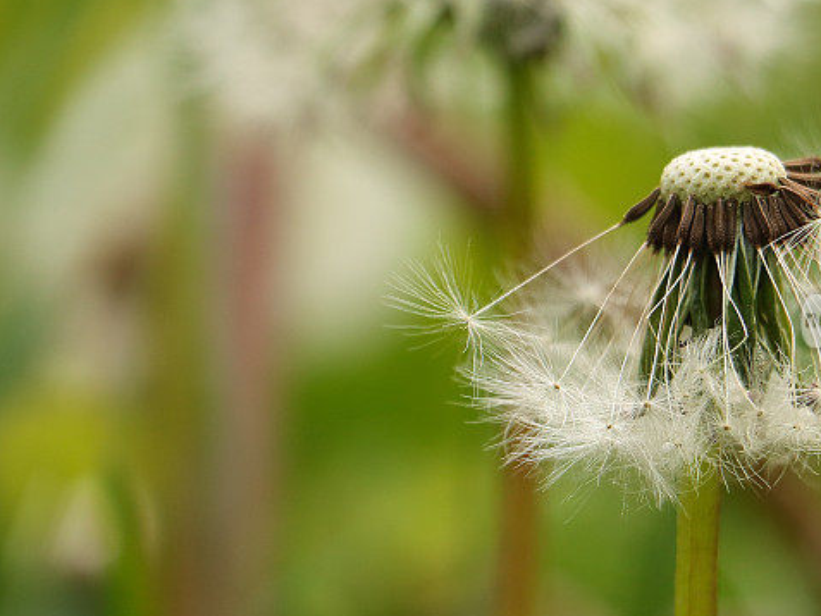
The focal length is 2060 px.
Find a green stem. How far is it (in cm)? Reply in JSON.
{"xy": [518, 155], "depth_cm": 17.1}
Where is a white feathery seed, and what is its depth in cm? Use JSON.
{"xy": [780, 375], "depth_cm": 11.9}
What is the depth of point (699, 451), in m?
0.116
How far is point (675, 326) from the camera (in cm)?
12.0
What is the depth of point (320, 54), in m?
0.199
